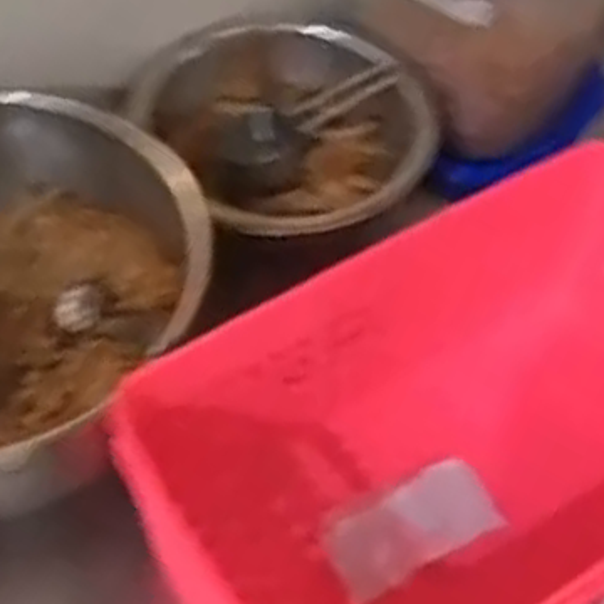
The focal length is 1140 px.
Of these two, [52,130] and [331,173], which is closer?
[52,130]

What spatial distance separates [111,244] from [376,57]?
0.206 m

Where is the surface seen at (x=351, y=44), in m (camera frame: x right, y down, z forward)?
(0.031, -0.160, 0.702)

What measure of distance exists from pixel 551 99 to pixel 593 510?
26.9 centimetres

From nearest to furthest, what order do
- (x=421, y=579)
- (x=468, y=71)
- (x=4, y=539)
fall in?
(x=421, y=579), (x=4, y=539), (x=468, y=71)

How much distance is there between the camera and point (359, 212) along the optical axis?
62.6cm

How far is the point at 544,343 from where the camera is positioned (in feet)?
1.878

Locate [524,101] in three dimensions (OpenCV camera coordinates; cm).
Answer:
(13.4, -12.1, 68.2)

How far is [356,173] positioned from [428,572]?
0.254 metres

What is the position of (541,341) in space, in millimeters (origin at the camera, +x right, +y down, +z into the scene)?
(120, 20, 571)

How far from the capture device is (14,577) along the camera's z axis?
0.600 m

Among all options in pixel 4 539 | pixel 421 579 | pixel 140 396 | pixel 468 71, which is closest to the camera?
pixel 140 396

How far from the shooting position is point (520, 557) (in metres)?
0.539

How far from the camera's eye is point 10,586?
597 millimetres

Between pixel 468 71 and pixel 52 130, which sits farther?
pixel 468 71

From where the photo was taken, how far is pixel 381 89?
0.684 meters

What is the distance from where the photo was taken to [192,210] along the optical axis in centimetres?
53.0

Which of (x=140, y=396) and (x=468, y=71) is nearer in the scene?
(x=140, y=396)

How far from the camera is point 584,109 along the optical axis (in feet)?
2.643

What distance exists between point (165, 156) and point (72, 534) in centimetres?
21.4

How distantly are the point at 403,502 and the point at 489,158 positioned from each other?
0.847 feet

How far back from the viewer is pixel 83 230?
62.2 cm

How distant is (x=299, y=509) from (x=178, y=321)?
0.115m
